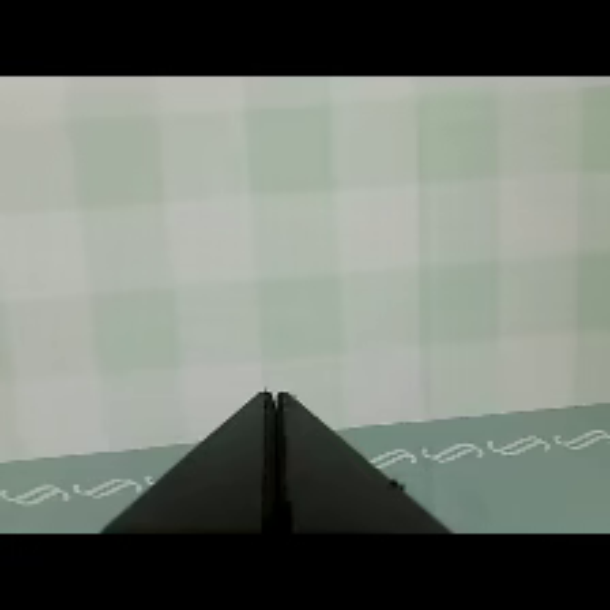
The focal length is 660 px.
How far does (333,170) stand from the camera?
0.304 meters

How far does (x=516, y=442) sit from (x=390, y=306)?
0.322ft

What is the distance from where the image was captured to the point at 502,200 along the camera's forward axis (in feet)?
1.022

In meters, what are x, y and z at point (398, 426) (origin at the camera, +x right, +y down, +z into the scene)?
(0.058, 0.056, 0.329)

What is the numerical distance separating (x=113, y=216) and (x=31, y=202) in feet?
0.120

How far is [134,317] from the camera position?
12.15 inches

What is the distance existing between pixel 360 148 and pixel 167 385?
0.145 m

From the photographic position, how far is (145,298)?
12.11 inches

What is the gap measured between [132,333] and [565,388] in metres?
0.217

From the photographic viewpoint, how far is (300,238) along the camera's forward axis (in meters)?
0.308

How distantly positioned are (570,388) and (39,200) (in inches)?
10.77

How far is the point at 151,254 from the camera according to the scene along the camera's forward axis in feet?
0.998

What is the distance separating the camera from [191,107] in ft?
0.966

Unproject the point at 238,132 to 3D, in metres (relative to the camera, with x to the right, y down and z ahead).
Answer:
(-0.021, -0.083, 0.297)

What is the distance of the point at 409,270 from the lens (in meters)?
0.315

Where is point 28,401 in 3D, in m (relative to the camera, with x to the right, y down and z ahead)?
(-0.122, 0.041, 0.311)

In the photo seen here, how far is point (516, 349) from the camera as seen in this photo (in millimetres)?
326

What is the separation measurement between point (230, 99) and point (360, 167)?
0.067 metres
